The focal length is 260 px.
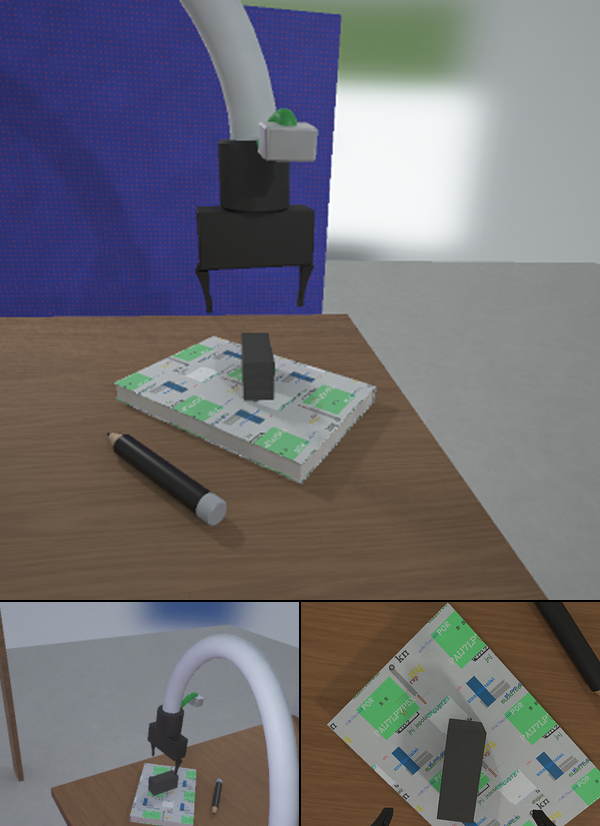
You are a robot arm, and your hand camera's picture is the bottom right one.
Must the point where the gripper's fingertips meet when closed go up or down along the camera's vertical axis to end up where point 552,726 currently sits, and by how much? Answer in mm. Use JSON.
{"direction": "up", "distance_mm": 50}

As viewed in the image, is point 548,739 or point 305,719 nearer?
point 548,739

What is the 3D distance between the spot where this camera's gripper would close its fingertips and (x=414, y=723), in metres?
0.10

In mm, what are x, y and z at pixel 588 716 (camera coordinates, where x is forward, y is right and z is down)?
(250, 135, 3)

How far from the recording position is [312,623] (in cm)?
24.1

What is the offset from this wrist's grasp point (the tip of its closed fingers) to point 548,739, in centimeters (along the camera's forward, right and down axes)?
(7.4, 8.2, -3.9)

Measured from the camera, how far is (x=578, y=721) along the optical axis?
0.25 m

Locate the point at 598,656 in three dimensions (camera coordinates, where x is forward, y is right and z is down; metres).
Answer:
(0.240, 0.139, -0.054)

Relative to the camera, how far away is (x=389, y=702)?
0.23m

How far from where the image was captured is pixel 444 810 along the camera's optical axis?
206mm

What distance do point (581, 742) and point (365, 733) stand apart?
0.21m

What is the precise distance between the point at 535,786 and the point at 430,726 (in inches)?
4.53

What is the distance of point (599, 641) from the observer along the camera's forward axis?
237mm

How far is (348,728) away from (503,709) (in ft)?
0.47

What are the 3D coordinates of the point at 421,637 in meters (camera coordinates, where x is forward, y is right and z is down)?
(0.222, -0.025, -0.067)

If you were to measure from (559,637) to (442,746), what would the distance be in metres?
0.14

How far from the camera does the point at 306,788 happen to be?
272mm

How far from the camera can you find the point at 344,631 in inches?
9.52

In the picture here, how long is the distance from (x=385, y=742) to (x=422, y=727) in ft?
0.13

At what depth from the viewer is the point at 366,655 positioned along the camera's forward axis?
245 mm

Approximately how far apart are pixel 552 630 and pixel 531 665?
3.5cm

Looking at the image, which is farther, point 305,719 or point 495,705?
point 305,719

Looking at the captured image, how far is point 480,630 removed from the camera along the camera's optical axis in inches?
9.38

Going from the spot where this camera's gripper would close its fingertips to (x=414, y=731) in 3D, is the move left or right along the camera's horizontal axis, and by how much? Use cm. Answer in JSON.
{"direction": "left", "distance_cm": 4.1}
